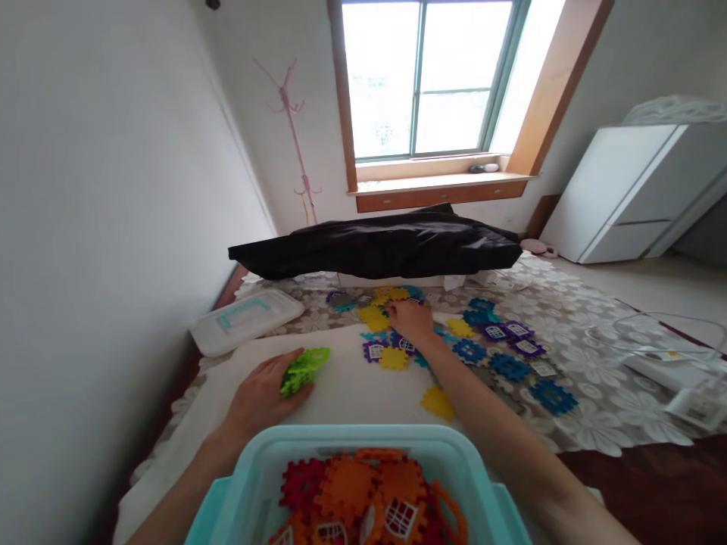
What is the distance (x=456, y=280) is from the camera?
644 millimetres

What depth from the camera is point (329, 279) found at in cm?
74.9

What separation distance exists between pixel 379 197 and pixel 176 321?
1.80 meters

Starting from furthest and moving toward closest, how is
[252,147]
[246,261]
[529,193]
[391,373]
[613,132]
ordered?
[529,193] > [613,132] > [252,147] > [246,261] > [391,373]

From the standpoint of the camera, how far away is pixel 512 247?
0.56 meters

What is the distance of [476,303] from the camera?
61.5cm

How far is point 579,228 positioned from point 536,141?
1.01 m

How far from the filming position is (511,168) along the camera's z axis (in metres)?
2.24

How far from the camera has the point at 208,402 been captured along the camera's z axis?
40.2 cm

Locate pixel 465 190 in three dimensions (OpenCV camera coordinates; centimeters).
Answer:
(84.6, -91.3, 201.6)

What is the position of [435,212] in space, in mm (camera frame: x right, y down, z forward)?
(204, -226, 687)

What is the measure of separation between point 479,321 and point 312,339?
0.38 m

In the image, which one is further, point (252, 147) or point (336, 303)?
point (252, 147)

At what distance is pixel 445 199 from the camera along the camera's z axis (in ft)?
6.62

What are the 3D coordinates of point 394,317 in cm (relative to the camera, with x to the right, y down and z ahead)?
(6.6, 12.5, 51.2)

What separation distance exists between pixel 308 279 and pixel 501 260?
53.6 centimetres

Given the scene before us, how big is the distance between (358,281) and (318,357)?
306 mm

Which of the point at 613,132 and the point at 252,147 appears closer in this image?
the point at 252,147

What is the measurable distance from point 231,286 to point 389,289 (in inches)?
19.63

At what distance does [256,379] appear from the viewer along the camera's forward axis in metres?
0.38

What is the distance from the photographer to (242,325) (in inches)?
22.16

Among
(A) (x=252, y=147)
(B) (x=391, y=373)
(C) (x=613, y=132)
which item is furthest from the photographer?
(C) (x=613, y=132)

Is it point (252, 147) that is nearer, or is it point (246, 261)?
point (246, 261)
